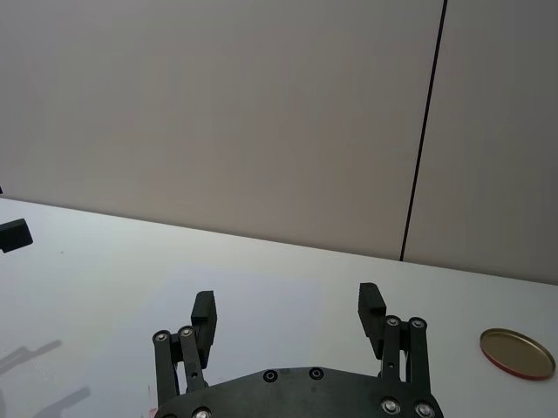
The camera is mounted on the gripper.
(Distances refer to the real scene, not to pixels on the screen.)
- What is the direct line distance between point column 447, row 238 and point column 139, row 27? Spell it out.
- fifty-six centimetres
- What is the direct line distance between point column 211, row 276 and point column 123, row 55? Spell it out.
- thirty-seven centimetres
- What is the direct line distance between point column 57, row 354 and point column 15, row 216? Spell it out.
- forty-four centimetres
